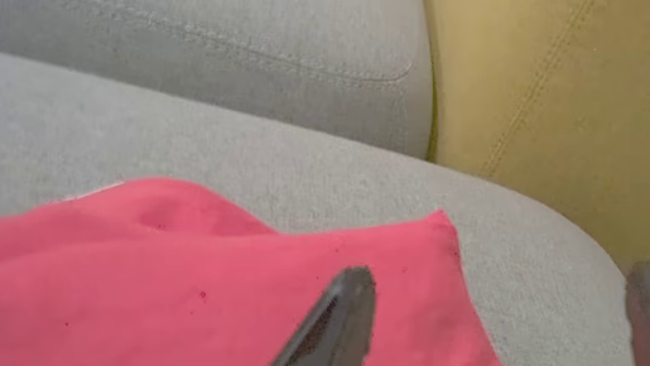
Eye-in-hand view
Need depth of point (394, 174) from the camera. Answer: 35.3 centimeters
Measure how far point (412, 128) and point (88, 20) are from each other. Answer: 22.3 centimeters
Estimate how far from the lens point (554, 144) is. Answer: 43.1 centimeters
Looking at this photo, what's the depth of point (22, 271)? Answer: 14.5 centimeters
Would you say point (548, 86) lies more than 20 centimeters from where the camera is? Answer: yes
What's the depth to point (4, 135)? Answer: 27.9 centimeters
